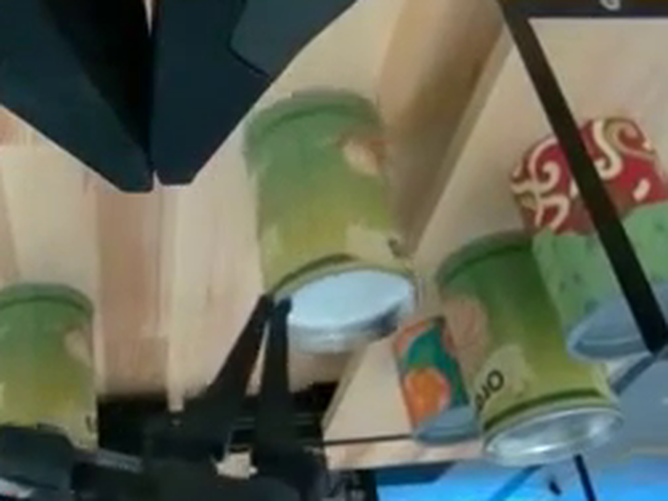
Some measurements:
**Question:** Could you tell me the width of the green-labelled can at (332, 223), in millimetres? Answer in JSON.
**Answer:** {"value_mm": 59}

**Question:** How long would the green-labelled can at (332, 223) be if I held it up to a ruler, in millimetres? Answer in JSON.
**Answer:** {"value_mm": 112}

